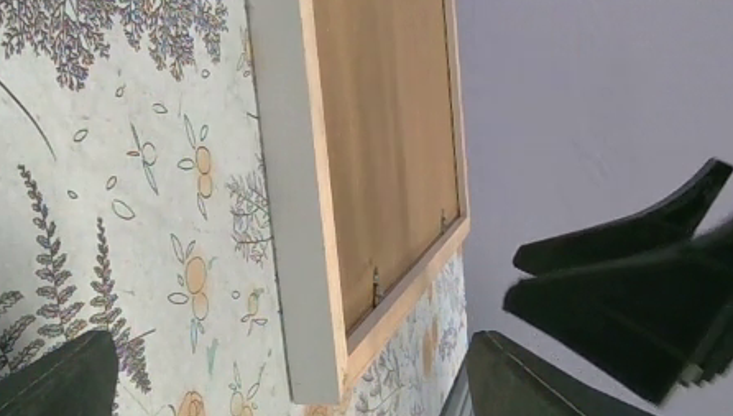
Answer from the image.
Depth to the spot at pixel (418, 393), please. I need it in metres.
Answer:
Somewhere near 0.523m.
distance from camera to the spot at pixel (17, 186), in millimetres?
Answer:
Around 141mm.
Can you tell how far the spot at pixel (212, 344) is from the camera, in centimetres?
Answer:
About 21.9cm.
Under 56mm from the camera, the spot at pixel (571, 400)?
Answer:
No.
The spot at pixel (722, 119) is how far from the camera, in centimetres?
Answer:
I'd say 76.4cm.
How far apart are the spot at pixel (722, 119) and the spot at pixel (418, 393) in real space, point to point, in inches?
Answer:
About 18.3in.
